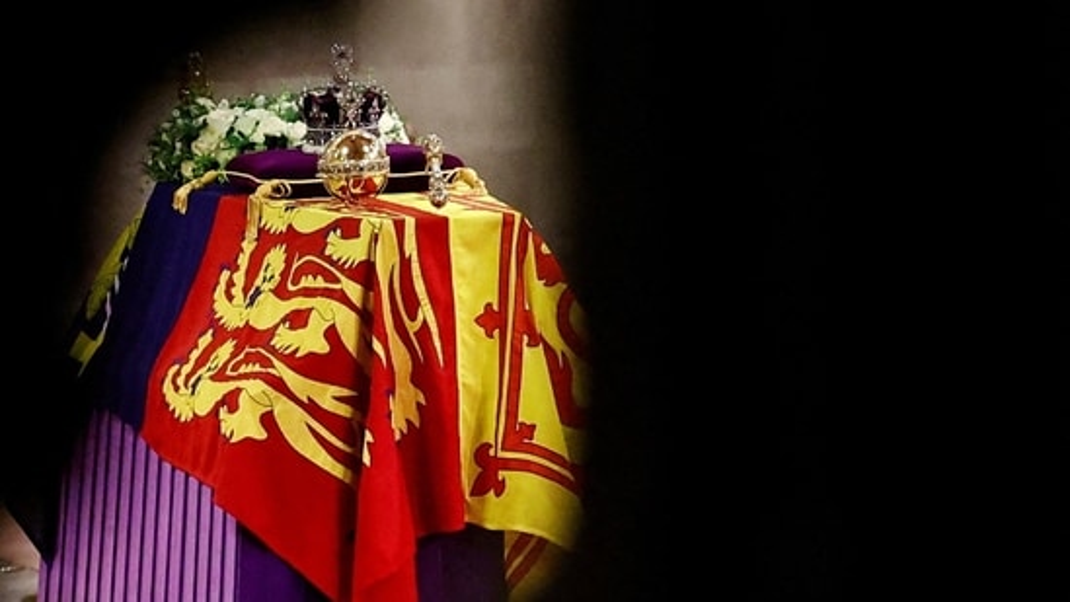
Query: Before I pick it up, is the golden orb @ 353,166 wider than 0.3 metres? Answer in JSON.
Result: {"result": false}
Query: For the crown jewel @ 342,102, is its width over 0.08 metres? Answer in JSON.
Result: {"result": true}
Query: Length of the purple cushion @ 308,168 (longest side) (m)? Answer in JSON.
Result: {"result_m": 0.58}
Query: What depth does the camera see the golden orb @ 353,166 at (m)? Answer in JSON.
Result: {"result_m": 4.51}
